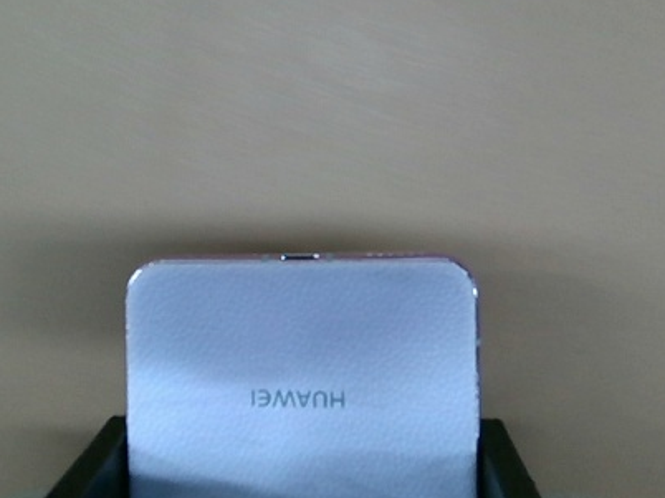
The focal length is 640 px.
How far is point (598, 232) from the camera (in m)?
0.178
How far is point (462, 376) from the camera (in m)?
0.128
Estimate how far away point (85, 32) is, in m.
0.169
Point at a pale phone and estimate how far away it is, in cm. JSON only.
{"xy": [305, 387], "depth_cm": 12.8}
